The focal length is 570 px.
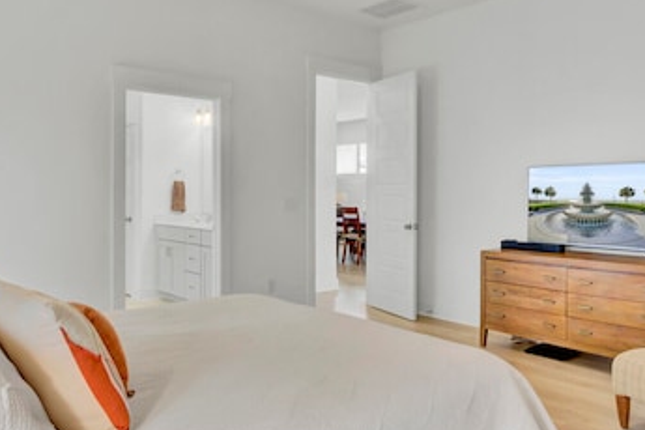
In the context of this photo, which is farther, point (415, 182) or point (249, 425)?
point (415, 182)

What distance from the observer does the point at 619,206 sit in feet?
11.8

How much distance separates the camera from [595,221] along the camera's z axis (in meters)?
3.75

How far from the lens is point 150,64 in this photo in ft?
13.7

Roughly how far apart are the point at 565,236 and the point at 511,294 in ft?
1.87

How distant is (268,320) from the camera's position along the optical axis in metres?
2.64

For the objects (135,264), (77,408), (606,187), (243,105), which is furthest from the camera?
(135,264)

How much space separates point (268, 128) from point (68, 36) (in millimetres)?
1589

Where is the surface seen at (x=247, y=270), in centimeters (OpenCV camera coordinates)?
(-57, 42, 475)

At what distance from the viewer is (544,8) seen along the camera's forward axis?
4123 millimetres

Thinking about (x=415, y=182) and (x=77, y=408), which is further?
(x=415, y=182)

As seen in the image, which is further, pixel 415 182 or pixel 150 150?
pixel 150 150

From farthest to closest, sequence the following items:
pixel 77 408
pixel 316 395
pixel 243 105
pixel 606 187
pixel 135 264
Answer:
pixel 135 264 > pixel 243 105 > pixel 606 187 > pixel 316 395 > pixel 77 408

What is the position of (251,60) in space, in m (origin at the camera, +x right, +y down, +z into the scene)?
(-0.56, -1.27, 4.70)

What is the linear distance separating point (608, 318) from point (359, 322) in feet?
5.99

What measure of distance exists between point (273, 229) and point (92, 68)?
1817 millimetres

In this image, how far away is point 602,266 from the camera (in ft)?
11.2

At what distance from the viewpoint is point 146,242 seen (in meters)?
6.42

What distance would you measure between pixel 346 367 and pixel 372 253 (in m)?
3.63

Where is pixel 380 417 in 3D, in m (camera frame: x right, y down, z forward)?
(0.17, 0.54, 1.60)

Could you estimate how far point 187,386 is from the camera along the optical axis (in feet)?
6.03

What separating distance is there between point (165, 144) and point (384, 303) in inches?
120

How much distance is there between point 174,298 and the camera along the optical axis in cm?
600
